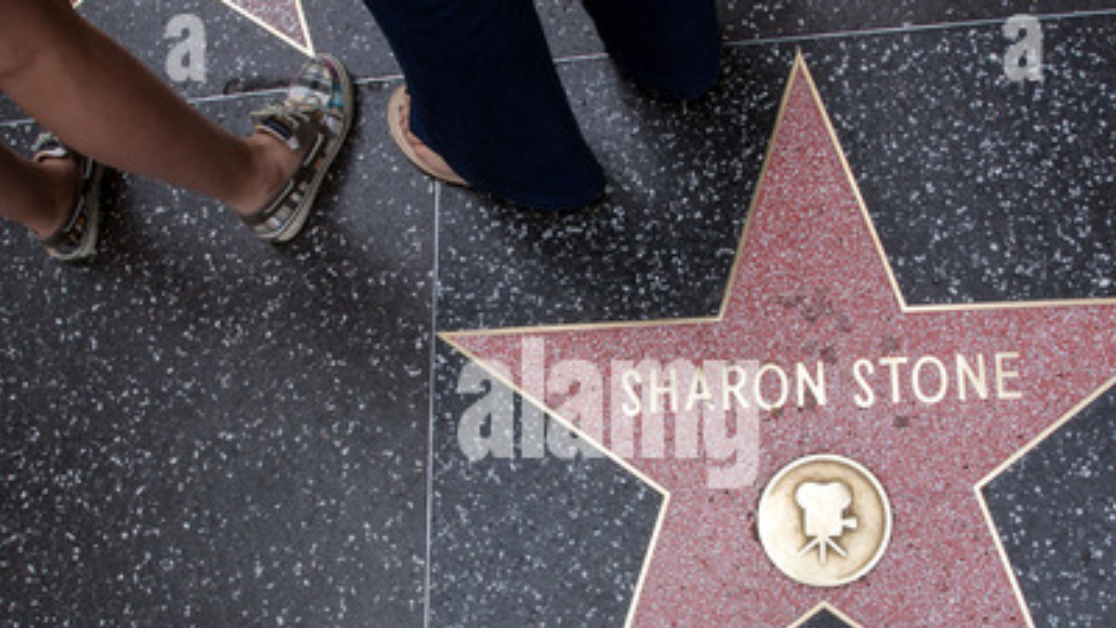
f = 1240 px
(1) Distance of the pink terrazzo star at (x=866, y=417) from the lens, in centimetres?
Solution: 139.8 cm
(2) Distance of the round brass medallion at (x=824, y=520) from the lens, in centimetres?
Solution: 137.9 cm
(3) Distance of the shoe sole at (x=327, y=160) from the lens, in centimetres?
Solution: 151.0 cm
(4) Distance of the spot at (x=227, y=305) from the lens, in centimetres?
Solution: 151.5 cm
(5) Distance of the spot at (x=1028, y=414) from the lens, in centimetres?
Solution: 138.1 cm
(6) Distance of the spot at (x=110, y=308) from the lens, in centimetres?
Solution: 154.2 cm
